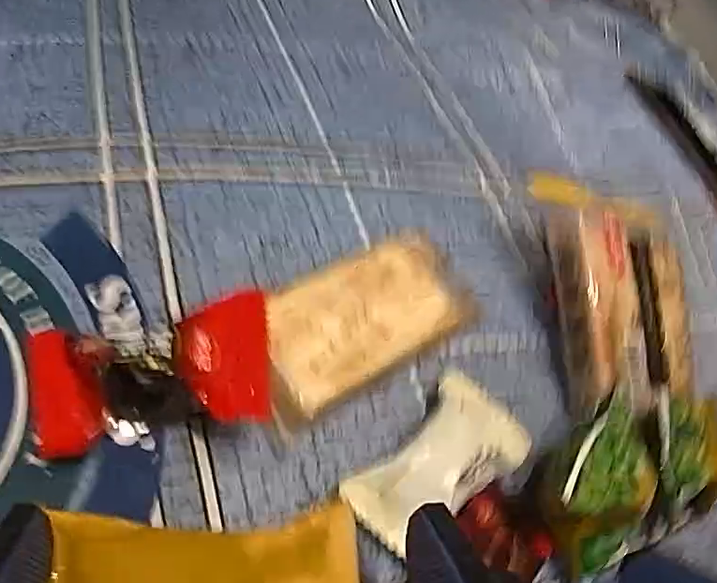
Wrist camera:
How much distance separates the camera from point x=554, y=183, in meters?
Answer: 0.221 m.
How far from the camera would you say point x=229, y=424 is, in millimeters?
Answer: 146 mm.
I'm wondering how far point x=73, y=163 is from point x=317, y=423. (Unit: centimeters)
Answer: 11.4 cm.
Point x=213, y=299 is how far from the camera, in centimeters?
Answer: 16.4 cm.
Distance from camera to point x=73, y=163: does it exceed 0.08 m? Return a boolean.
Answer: True
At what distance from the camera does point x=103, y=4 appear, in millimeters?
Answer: 226 mm.
